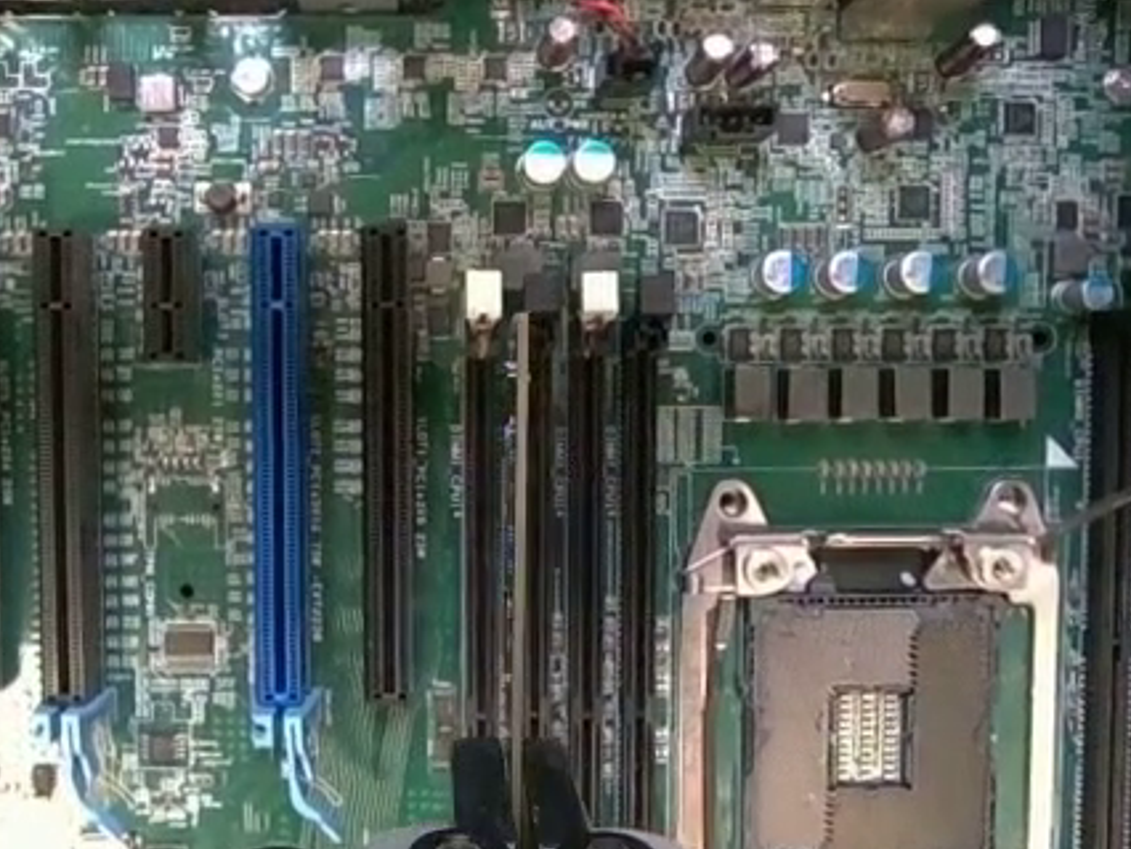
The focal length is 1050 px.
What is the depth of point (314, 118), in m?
0.203
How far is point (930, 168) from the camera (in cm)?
20.4
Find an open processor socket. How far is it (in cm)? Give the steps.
Location: (872, 707)
Edges: (678, 707), (1060, 707)
Apparent size = 1060 − 678 = 382 px
Actual size ≈ 7.7 cm
Distance = focal length × actual size / apparent size = 1050 × 7.7 / 382 = 21.2 cm
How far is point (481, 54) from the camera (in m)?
0.202
